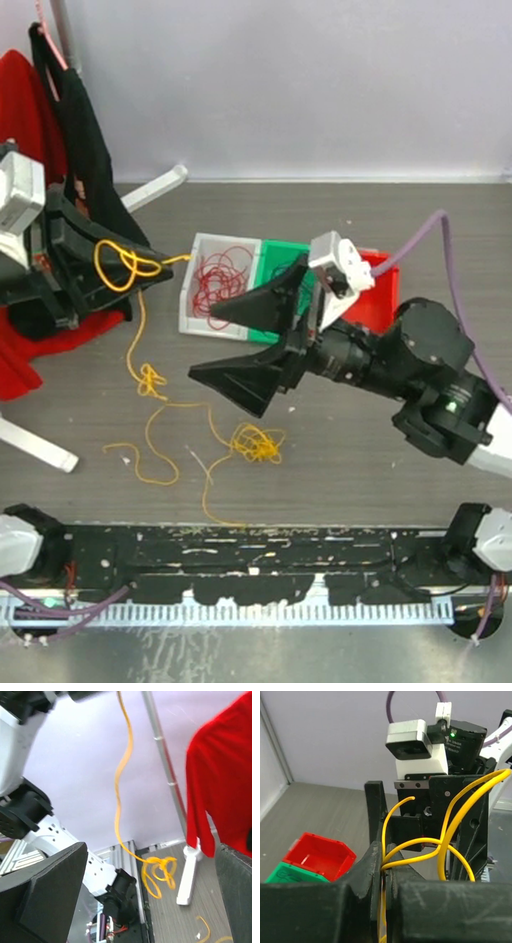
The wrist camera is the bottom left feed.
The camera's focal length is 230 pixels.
The surface at <121, 848> sits deeper in the scene than the surface at <118, 923>, by 11.5 in.
From the viewpoint of this photo, the surface at <171, 839> is 33.7 in away.
From where the picture was taken, the surface at <138, 838> is about 33.5 in away.
